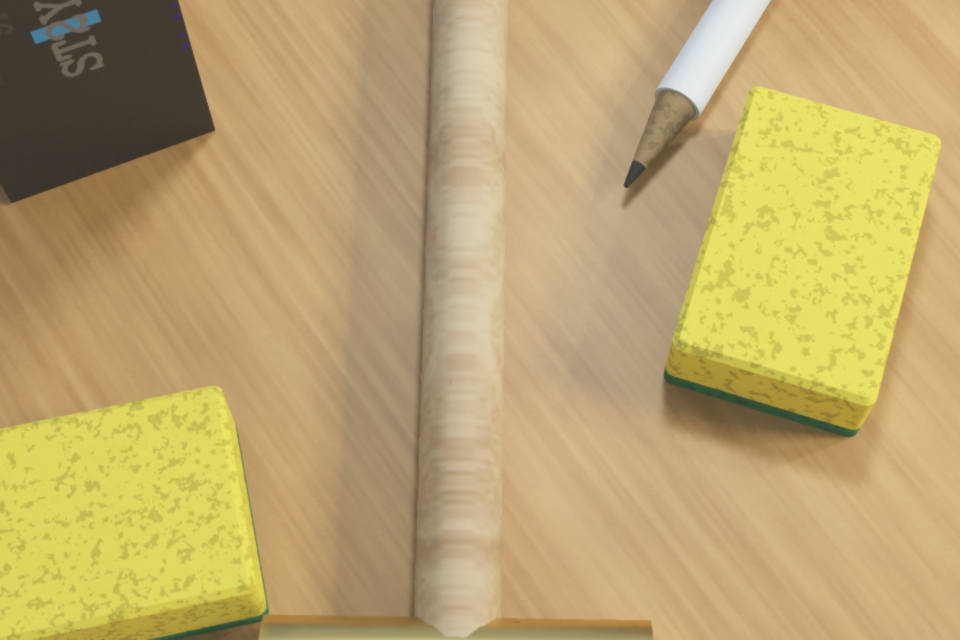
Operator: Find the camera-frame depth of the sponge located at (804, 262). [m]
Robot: 0.521 m
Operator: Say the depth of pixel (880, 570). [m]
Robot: 0.514 m
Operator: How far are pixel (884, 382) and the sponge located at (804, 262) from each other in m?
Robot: 0.050 m
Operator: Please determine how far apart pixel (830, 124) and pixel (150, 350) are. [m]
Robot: 0.225 m
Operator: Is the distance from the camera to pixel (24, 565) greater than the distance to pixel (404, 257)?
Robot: no
